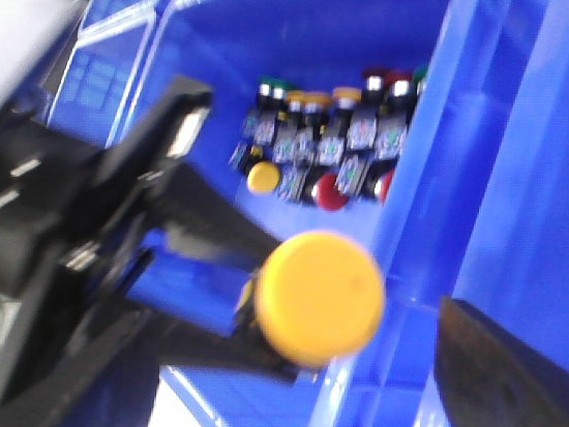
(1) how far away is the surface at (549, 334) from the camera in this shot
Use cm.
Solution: Around 19.1cm.
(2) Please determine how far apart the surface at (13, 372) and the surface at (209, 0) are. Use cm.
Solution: They're about 40.1cm apart.
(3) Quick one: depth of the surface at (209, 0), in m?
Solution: Looks like 0.471m.
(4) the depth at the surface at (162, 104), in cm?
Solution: Its depth is about 19.8cm.
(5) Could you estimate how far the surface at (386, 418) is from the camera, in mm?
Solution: Looks like 228mm.
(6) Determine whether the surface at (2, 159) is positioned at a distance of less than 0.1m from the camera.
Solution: No.
